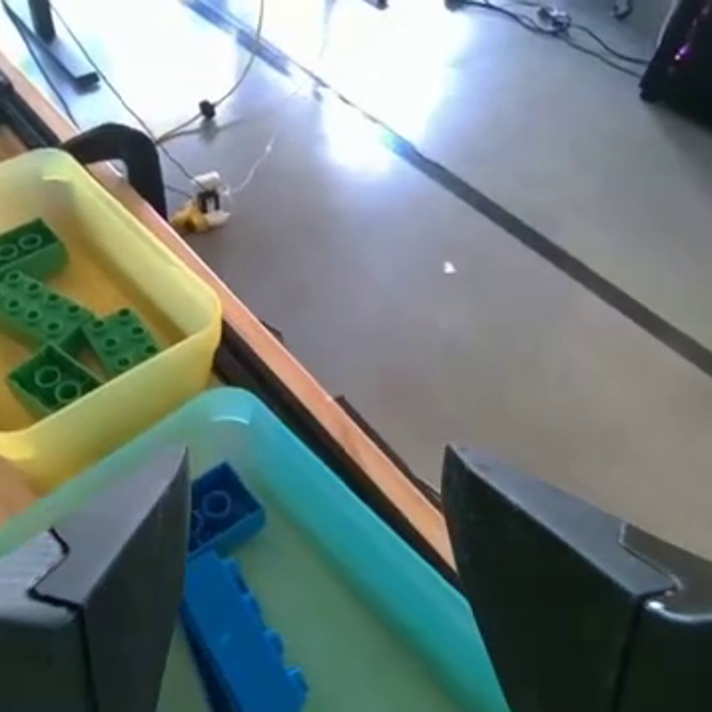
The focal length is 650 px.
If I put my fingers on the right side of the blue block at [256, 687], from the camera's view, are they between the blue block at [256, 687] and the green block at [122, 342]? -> No
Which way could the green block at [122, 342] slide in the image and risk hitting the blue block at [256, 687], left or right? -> Right
